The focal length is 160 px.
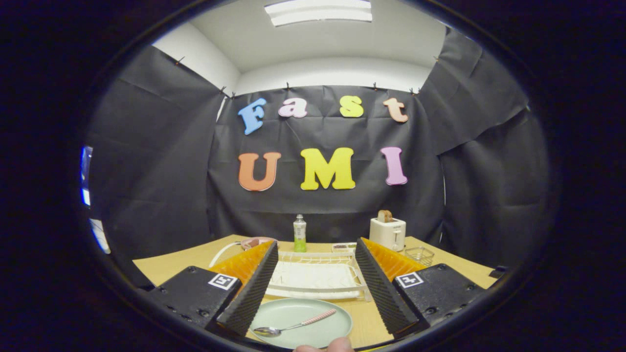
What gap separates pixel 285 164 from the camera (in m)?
1.03

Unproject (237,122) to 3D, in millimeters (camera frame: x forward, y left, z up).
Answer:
(1126, 673, 564)

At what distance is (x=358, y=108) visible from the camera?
1.11m

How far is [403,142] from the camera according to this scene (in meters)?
1.02

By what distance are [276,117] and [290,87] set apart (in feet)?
1.32

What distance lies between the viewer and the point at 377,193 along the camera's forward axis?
3.177ft

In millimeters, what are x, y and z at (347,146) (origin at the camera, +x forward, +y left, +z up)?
(1044, -205, 268)

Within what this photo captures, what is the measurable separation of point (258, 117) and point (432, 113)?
1.44 meters

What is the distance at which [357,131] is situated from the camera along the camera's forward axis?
106.6 cm

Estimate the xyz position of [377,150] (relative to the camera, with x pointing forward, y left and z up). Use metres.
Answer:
(1.033, -0.419, 0.239)

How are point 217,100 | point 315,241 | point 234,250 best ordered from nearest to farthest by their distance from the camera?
point 234,250, point 315,241, point 217,100

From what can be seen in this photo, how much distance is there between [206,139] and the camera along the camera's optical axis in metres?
0.97

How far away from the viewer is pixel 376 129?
1061 millimetres

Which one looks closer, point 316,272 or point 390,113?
point 316,272

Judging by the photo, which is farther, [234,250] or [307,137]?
[307,137]

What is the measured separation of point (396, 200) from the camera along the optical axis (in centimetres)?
96.2

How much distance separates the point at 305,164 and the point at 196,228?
3.033 ft

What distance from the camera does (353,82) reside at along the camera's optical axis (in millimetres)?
1187

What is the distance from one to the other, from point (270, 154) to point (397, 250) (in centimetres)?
100.6

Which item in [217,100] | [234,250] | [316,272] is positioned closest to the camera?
[316,272]

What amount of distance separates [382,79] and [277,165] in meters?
1.43

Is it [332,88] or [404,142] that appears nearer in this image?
[404,142]

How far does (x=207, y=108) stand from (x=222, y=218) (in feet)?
3.41
